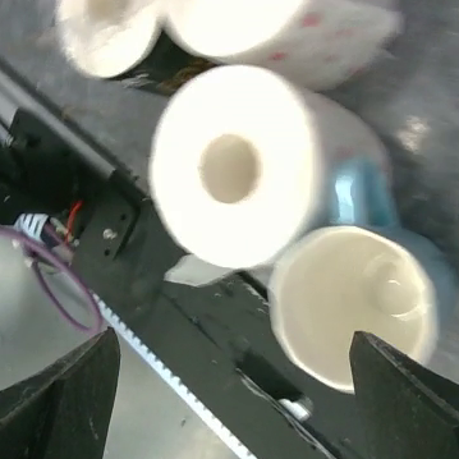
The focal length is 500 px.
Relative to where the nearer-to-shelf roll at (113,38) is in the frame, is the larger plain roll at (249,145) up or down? down
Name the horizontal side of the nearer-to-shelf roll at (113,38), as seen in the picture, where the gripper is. right
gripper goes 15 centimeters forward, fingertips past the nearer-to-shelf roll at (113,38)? no
